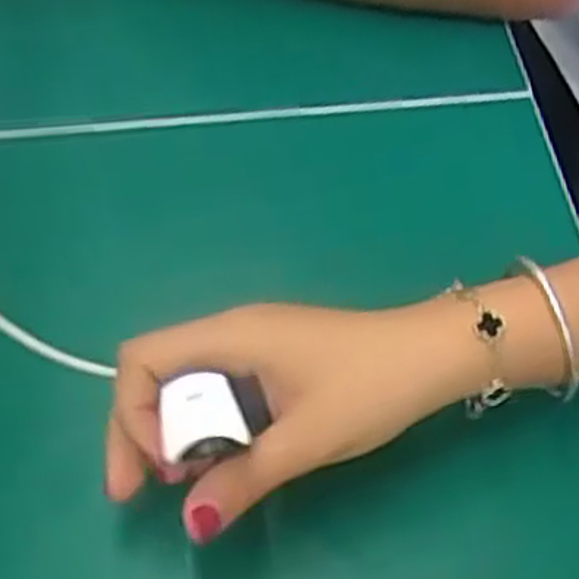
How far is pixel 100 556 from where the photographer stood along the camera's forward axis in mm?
395

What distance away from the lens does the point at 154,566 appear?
39.5cm

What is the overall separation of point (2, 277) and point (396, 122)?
21.2cm

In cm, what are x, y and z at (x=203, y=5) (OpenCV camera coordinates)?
(-4.7, -15.7, 58.2)

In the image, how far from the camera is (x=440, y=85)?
0.545 metres

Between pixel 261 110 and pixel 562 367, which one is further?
pixel 261 110

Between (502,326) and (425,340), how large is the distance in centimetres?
2.8

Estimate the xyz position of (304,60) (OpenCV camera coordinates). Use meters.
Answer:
(0.008, -0.121, 0.551)

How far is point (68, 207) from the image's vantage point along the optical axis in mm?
516

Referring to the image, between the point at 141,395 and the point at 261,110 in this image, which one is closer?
the point at 141,395

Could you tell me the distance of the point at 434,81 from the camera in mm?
546

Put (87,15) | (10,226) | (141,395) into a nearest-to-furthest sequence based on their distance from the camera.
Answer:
1. (141,395)
2. (10,226)
3. (87,15)

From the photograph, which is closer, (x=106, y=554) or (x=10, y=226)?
(x=106, y=554)

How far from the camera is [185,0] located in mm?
584

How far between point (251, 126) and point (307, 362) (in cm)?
20.7

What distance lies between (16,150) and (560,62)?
35.9 cm

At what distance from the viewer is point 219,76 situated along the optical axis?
550 millimetres

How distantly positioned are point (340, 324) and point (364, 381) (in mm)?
23

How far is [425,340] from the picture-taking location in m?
0.365

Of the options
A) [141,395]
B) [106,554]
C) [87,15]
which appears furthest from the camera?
[87,15]

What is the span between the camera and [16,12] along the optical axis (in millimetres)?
578

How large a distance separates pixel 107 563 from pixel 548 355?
18.5 cm

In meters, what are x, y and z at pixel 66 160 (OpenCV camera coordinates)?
(-0.110, -0.064, 0.524)
